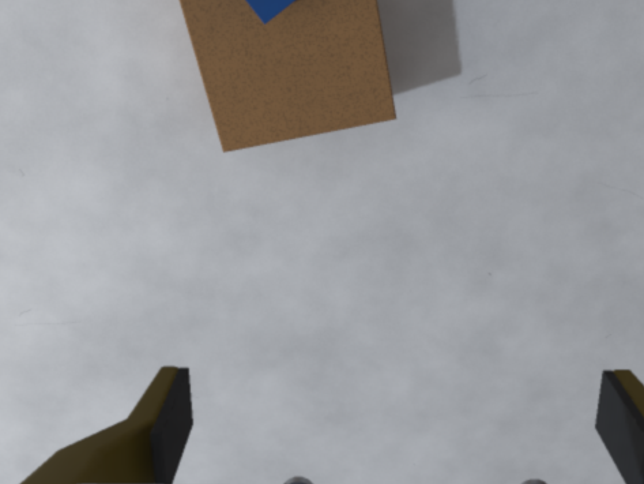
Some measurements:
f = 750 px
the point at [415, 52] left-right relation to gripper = right
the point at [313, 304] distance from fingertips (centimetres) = 28.8
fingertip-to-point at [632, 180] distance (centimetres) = 30.0
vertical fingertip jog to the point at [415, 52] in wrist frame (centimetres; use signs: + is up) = 5.0
